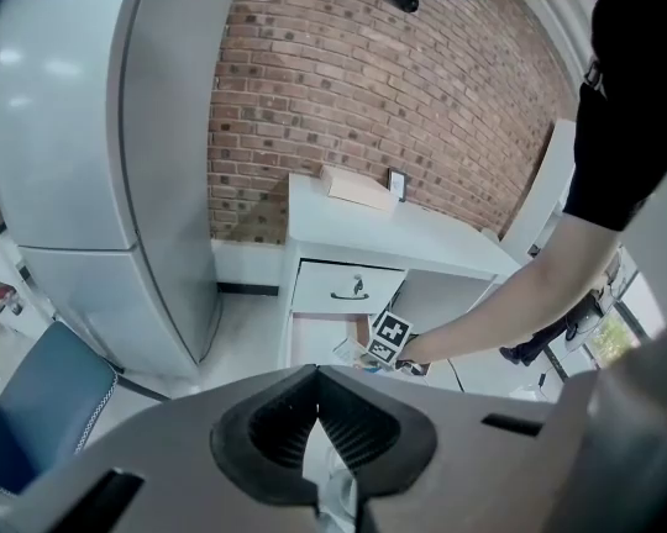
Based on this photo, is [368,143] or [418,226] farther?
[368,143]

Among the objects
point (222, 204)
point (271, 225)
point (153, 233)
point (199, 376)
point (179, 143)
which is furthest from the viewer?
point (271, 225)

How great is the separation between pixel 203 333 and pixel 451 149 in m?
1.576

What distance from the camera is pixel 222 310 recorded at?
2.992 ft

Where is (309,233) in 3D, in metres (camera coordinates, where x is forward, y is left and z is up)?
(0.364, 0.047, 0.065)

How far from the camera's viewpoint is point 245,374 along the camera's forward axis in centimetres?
70.3

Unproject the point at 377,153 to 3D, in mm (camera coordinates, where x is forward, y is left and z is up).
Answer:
(810, -214, 531)

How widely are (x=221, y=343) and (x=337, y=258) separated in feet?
2.543

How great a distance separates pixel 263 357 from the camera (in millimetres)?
801

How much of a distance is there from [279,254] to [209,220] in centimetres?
40.8

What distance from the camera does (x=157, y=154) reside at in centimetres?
27.7

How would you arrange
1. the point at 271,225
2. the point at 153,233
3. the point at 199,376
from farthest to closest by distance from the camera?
1. the point at 271,225
2. the point at 199,376
3. the point at 153,233

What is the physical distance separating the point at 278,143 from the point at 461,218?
47.91 inches

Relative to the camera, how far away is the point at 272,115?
612mm

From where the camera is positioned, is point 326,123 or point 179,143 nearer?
point 179,143

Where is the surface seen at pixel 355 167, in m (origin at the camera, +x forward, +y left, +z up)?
(0.829, -0.108, 0.467)

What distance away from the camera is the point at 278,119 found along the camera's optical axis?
0.627 m

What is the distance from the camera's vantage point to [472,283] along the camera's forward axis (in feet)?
2.597

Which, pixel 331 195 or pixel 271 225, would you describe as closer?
pixel 331 195

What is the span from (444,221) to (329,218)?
2.501ft

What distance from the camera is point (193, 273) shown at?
601 mm

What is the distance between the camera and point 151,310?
33.3cm

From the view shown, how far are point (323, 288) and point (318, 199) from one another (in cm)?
26.8
